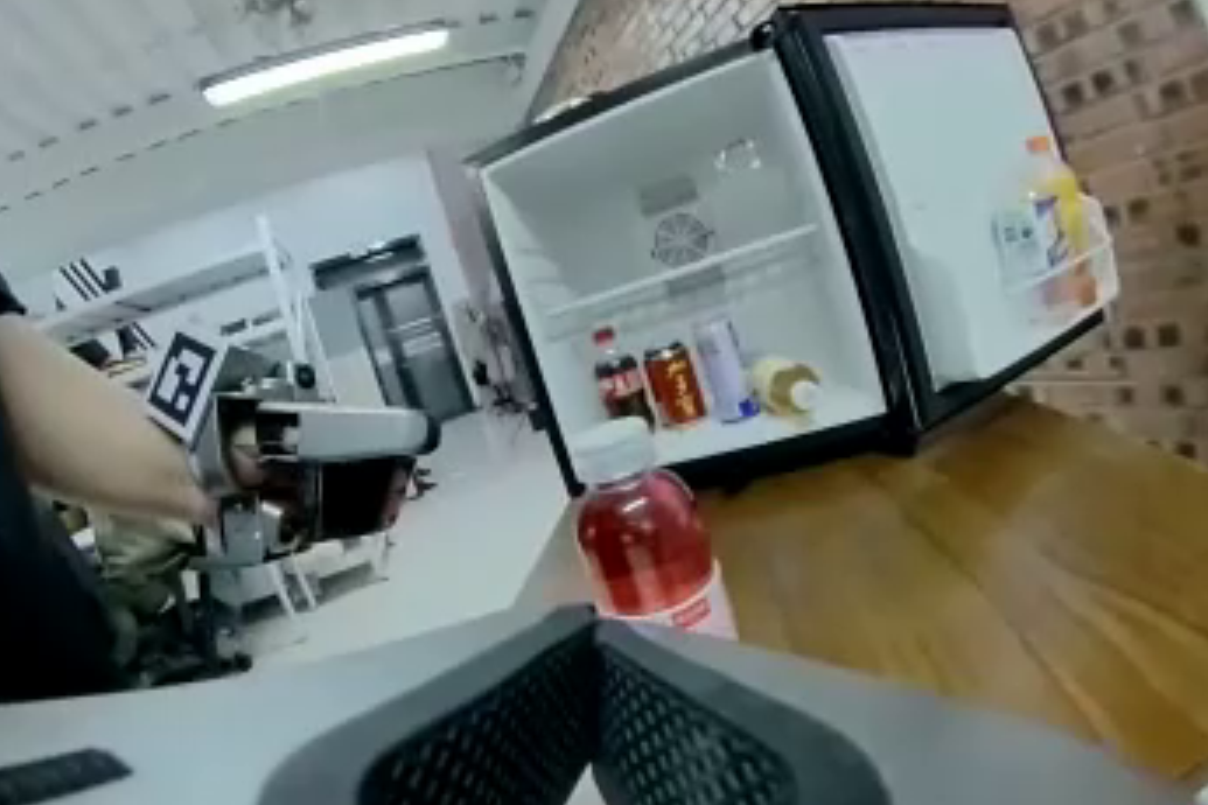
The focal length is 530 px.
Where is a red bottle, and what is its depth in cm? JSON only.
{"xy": [649, 544], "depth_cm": 24.2}
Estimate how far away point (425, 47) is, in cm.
233.3
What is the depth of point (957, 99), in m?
0.511
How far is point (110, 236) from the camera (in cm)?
276.2
